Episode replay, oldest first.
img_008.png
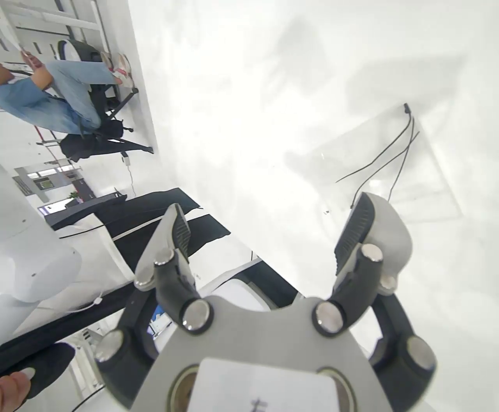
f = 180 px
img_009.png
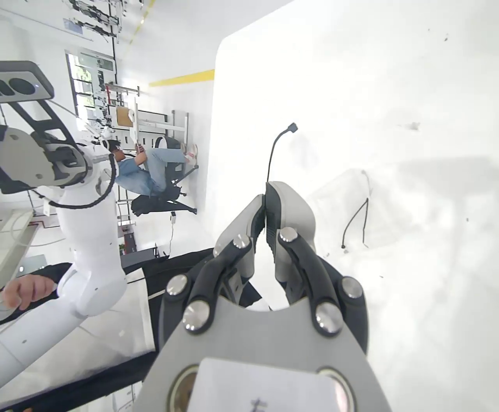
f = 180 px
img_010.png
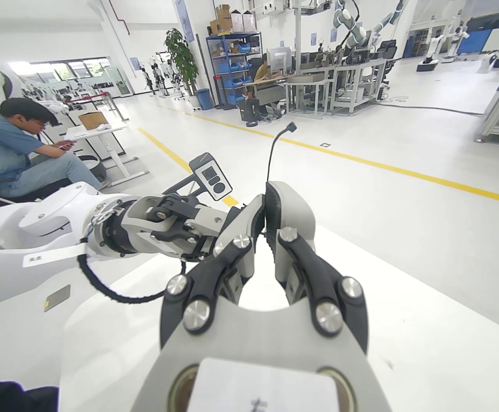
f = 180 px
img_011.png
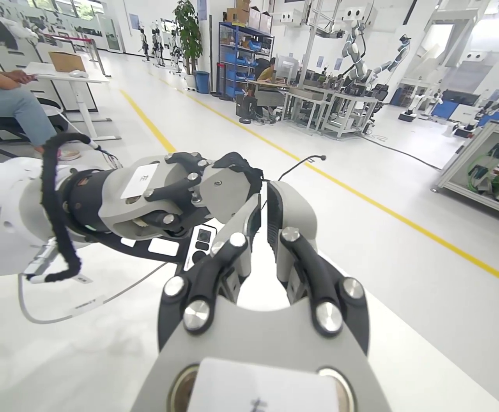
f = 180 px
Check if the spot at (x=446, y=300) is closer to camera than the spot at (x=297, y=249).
No.
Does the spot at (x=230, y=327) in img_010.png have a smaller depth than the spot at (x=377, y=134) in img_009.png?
Yes.
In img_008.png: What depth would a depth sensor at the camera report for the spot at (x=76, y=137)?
171.5 centimeters.
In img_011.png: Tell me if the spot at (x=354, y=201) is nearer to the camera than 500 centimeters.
Yes.
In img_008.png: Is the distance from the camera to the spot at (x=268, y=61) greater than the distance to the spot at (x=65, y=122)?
No.
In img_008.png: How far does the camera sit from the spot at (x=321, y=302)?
6.0 centimeters.
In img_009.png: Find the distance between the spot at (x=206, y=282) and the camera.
6.6 centimeters.
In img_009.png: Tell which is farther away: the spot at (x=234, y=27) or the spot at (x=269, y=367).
The spot at (x=234, y=27).
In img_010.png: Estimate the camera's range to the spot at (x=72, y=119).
218.3 centimeters.
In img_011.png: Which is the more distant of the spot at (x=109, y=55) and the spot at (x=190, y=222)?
The spot at (x=109, y=55).
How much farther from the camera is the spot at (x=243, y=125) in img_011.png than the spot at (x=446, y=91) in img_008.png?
338.3 centimeters.
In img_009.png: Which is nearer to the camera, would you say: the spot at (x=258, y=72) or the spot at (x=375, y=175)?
The spot at (x=375, y=175).
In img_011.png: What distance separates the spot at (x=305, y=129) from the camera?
387.9 centimeters.
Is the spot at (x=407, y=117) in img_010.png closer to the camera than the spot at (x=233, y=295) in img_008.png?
No.
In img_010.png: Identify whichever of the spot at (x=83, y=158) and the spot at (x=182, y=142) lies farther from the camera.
The spot at (x=182, y=142).
